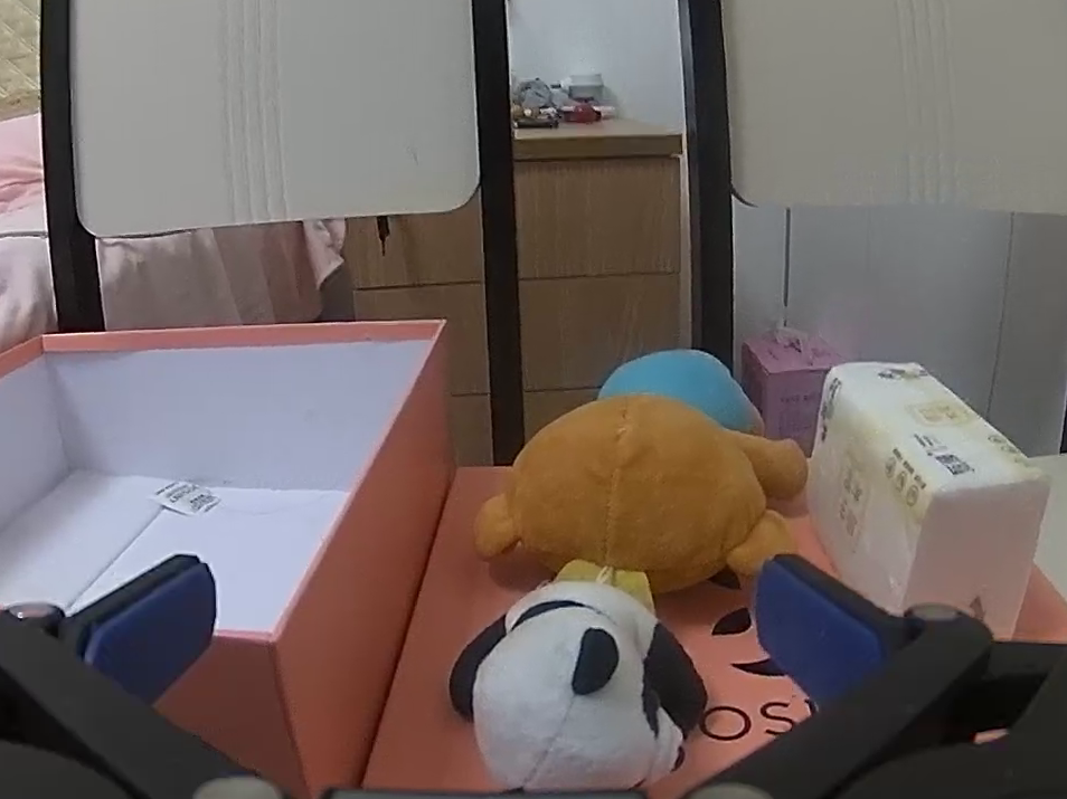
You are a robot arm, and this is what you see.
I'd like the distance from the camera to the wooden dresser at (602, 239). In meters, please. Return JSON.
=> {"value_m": 0.956}
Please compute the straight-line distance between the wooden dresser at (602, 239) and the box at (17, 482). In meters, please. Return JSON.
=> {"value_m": 0.683}
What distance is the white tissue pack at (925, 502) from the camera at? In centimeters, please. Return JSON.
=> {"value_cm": 25.1}
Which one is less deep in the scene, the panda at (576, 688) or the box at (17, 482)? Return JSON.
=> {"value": "panda"}
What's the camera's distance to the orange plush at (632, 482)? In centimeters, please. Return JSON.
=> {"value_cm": 31.2}
